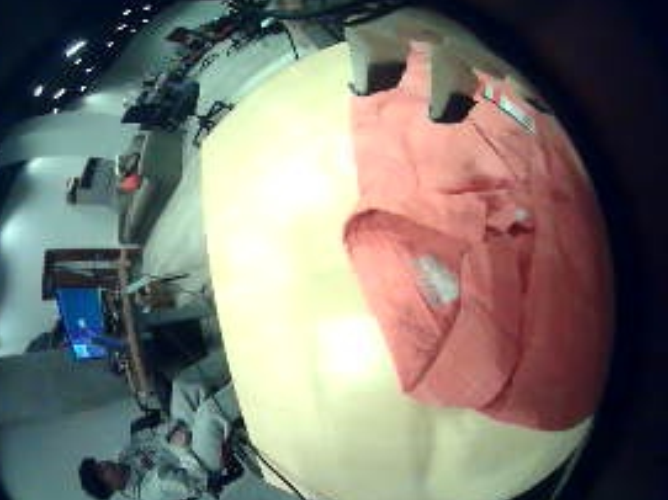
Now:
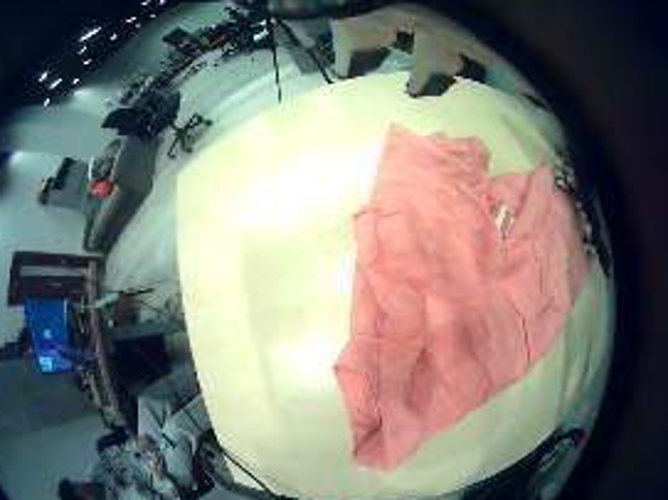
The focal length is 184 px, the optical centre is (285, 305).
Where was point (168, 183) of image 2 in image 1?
[197, 170]
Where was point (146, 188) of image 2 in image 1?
[176, 178]
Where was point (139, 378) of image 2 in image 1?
[177, 362]
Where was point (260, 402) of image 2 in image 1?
[300, 396]
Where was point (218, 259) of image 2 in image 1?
[248, 218]
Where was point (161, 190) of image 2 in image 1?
[191, 179]
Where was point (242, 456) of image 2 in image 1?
[275, 456]
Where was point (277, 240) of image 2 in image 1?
[323, 181]
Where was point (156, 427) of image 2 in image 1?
[189, 411]
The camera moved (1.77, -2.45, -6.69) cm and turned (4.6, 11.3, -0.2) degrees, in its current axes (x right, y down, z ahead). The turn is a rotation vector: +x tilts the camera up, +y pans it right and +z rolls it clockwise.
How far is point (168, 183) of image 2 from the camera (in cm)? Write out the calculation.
Same point in image 1: (197, 170)
Lens distortion: too large to triangulate
Depth by eye: about 169.8 cm
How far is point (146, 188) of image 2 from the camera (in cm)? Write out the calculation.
Same point in image 1: (176, 178)
Lens distortion: too large to triangulate
Depth by eye: about 182.5 cm
